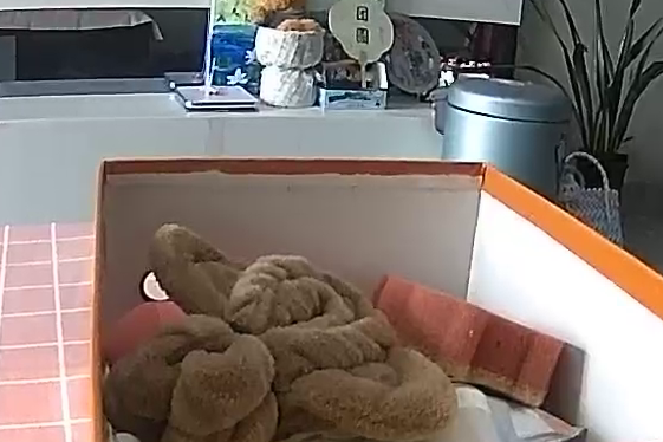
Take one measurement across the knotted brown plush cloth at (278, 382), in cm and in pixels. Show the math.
Actual span ~ 11.2 cm
Edge pixels: (143, 346), (444, 426)
Span in pixels = sqrt((444 - 143)**2 + (426 - 346)**2) = 311 px
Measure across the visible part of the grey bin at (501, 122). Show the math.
Actual span ~ 24.4 cm
Edge pixels: (435, 121), (558, 142)
Span in pixels = sqrt((558 - 435)**2 + (142 - 121)**2) = 125 px
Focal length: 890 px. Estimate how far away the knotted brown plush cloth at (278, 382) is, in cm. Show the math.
Distance from the camera = focal length * actual span / span in pixels = 890 * 11.2 / 311 = 32.1 cm
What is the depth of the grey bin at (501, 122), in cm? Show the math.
Distance from the camera = focal length * actual span / span in pixels = 890 * 24.4 / 125 = 173.7 cm
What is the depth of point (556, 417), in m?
0.392
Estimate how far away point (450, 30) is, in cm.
197.7
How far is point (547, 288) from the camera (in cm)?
42.3
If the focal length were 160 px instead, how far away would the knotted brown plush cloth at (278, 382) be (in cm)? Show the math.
Distance from the camera = focal length * actual span / span in pixels = 160 * 11.2 / 311 = 5.8 cm
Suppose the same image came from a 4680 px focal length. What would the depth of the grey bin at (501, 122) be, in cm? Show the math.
Distance from the camera = focal length * actual span / span in pixels = 4680 * 24.4 / 125 = 913.5 cm
